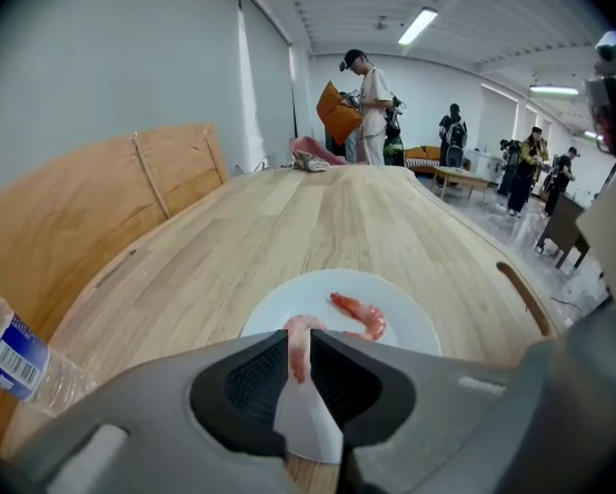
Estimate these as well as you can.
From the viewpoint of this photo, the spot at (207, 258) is 22.7 centimeters away.
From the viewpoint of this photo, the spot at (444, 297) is 13.9 centimeters away.
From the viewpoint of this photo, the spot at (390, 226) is 25.4 centimeters away.
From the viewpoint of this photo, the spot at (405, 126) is 309.4 centimeters away.
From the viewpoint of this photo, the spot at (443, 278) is 15.8 centimeters away.
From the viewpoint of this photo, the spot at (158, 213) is 39.2 centimeters away.
